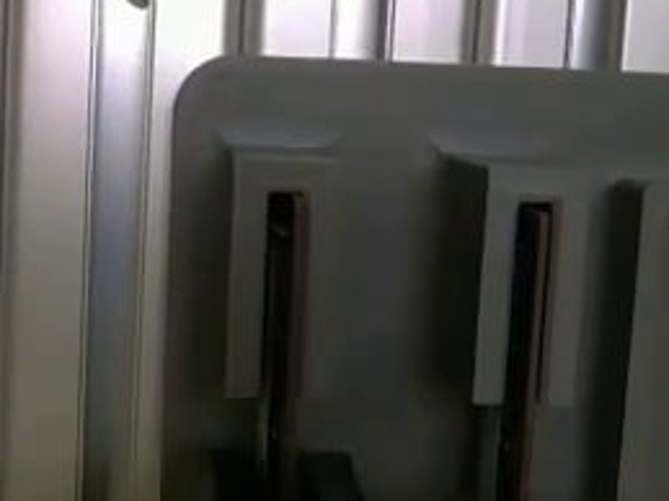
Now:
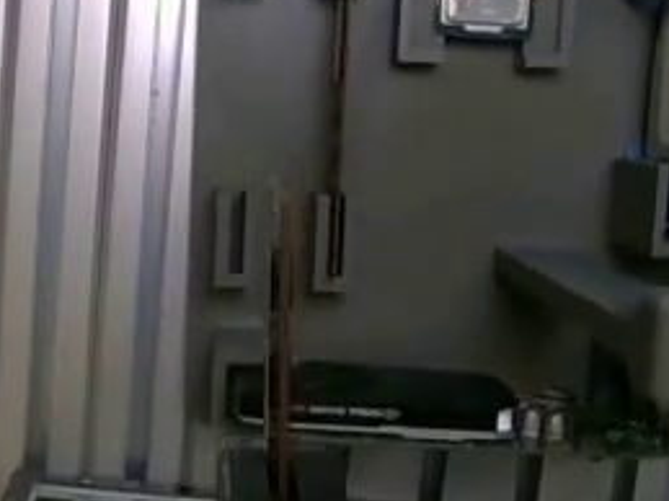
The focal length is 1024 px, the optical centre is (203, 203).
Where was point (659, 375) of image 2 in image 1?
out of view
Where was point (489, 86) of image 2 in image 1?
out of view
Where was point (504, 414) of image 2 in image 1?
out of view
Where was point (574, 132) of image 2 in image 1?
out of view
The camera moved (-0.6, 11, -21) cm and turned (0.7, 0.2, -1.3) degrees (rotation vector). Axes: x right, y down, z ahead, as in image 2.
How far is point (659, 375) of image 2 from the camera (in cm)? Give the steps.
In image 1: out of view, so can't triangulate
Estimated depth ≈ 25.6 cm
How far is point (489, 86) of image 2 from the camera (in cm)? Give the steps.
In image 1: out of view, so can't triangulate
Estimated depth ≈ 38.4 cm
